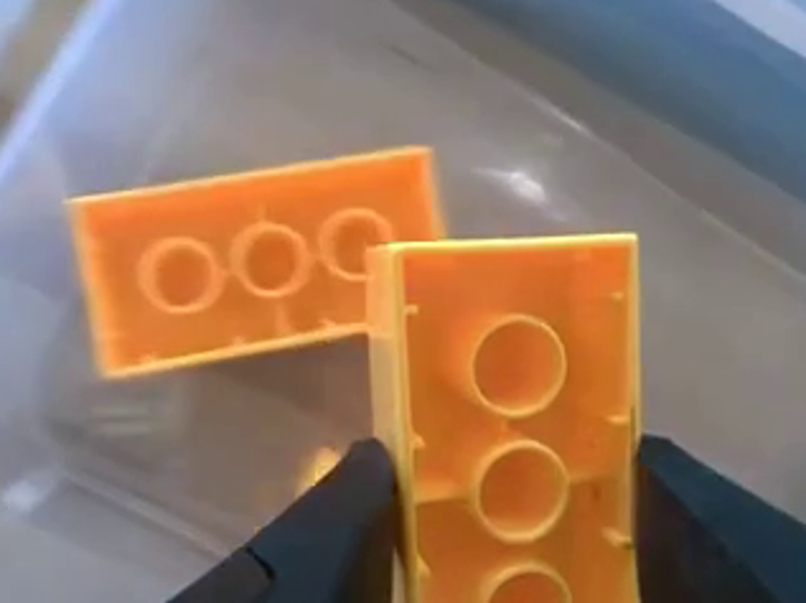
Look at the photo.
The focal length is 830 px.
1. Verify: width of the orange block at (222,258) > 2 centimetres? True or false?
True.
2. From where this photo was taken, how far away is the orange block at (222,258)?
About 14.8 centimetres.
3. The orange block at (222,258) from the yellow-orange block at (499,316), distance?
About 6.9 centimetres.
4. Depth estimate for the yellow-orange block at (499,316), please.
About 9.8 centimetres.
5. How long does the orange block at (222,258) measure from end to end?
About 6.4 centimetres.
